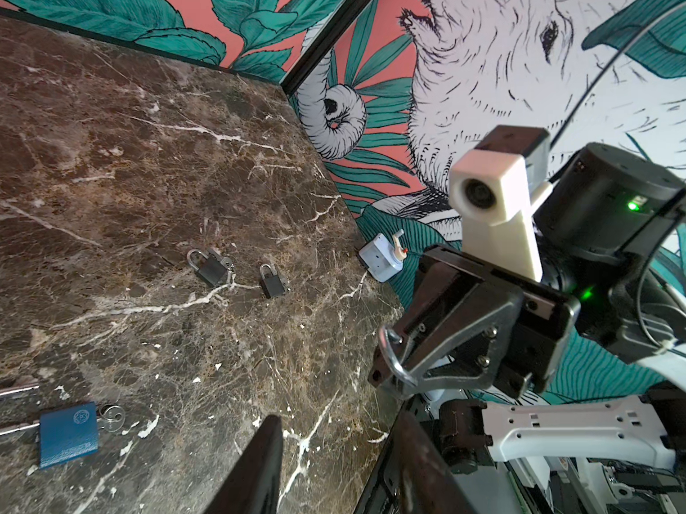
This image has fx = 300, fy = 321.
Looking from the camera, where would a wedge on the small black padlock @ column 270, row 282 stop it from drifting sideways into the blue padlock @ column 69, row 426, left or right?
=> left
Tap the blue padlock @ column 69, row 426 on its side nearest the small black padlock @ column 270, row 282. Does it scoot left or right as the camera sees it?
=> left
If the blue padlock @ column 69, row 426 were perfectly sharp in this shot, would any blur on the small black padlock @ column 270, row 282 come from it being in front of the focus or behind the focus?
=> behind the focus
